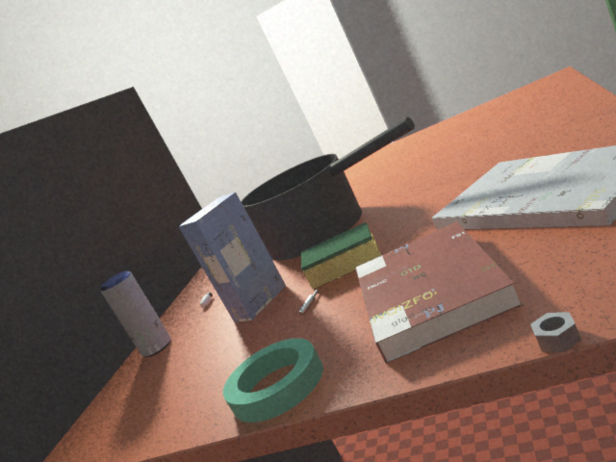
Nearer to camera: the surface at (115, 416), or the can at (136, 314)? The surface at (115, 416)
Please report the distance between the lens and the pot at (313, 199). 99.0 cm
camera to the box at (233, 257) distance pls 84.8 cm
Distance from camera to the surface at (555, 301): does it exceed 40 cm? Yes
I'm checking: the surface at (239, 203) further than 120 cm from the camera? No
